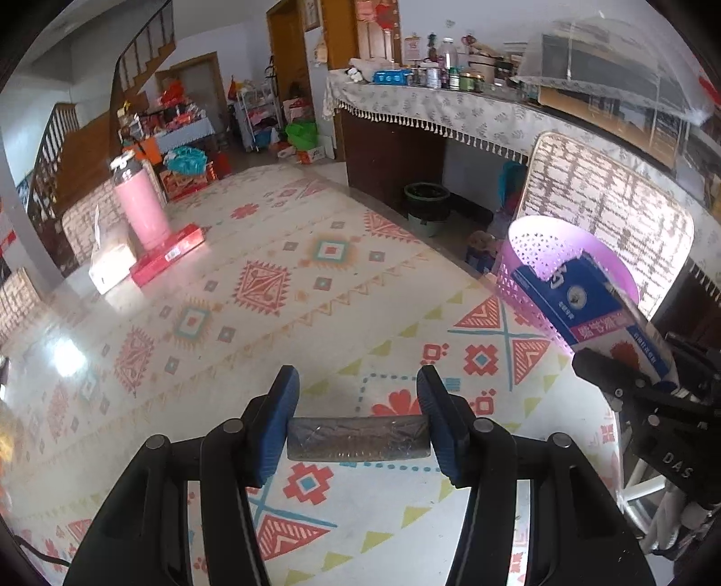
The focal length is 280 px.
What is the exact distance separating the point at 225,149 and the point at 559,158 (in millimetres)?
4347

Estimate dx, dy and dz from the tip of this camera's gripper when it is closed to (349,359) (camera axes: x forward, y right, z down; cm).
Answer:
(10.0, -0.8, 1.5)

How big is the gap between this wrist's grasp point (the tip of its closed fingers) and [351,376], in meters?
0.09

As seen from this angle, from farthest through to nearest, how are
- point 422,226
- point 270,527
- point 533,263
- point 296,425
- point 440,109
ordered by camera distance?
point 422,226 → point 440,109 → point 533,263 → point 270,527 → point 296,425

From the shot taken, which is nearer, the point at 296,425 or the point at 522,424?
the point at 296,425

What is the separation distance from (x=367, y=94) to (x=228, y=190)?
3.502ft

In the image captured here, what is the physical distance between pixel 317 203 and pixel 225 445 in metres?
0.41

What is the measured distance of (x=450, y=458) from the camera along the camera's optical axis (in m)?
0.07

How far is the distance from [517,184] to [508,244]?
1.09m

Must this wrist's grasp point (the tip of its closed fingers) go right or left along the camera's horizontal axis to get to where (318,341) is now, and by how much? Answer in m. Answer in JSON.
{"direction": "left", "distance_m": 0.036}

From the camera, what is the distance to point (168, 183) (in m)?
1.91

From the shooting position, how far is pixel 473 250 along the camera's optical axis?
3.842 ft

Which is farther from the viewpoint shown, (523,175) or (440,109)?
(523,175)

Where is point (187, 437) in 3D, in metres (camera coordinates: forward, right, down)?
(0.183, -0.147, 0.118)

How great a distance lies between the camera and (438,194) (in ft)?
4.96

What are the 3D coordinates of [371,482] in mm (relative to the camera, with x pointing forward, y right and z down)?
(159, 9, 125)

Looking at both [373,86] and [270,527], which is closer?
[270,527]

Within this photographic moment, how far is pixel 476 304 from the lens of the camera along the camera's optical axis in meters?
0.26

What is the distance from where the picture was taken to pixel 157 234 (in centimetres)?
38.1

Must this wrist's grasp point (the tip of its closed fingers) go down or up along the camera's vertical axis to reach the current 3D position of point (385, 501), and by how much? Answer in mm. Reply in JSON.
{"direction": "down", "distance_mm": 100}

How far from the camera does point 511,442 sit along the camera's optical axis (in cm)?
6.3

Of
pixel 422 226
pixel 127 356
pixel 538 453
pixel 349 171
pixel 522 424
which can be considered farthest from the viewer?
pixel 349 171

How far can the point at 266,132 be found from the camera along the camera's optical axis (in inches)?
125.34

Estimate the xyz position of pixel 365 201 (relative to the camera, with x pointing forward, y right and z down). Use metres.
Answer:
(0.418, 0.010, -0.155)

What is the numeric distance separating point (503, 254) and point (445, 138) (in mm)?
1586

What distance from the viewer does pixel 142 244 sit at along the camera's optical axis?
1.255ft

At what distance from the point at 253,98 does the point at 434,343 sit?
161.90 inches
